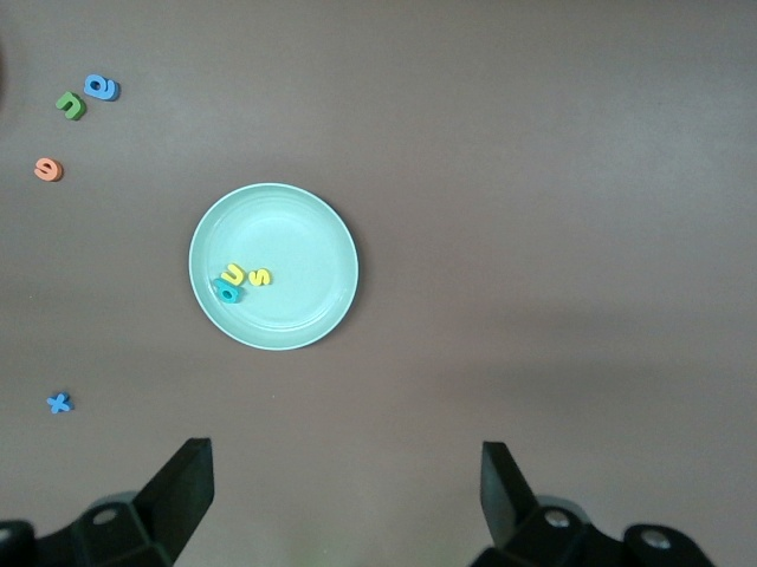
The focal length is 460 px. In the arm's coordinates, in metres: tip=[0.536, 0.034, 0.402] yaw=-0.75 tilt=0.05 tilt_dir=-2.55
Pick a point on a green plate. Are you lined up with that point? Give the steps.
Green plate: pixel (302, 230)
Where the gripper would land: (373, 280)
Error right in the image ≈ -0.084 m
Error up in the image ≈ 0.062 m
Image right, in the arm's axes = (cos(yaw), sin(yaw)) = (cos(-0.75), sin(-0.75)) = (0.732, -0.682)
Image up, in the arm's axes = (-sin(yaw), cos(yaw)) = (0.682, 0.732)
Move = error right * image right + error up * image up = -0.084 * (0.732, -0.682) + 0.062 * (0.682, 0.732) = (-0.019, 0.103) m
New position = tip + move = (0.536, 0.034) + (-0.019, 0.103) = (0.517, 0.137) m
Length of the move = sqrt((-0.019)^2 + 0.103^2) = 0.105 m
Lined up (within 0.02 m)? 0.105 >= 0.02, so no
